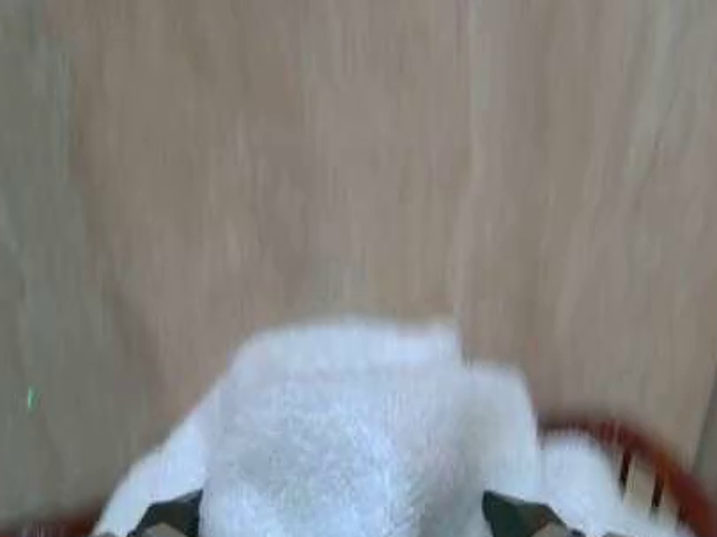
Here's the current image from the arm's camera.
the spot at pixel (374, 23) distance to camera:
25.6 centimetres
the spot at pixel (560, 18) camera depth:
27.4 centimetres
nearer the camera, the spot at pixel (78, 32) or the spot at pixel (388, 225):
the spot at pixel (78, 32)
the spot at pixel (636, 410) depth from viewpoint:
36.3 centimetres
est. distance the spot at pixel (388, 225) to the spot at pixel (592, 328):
13.3 centimetres
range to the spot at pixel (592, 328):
33.7 centimetres
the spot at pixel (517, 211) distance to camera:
30.2 centimetres
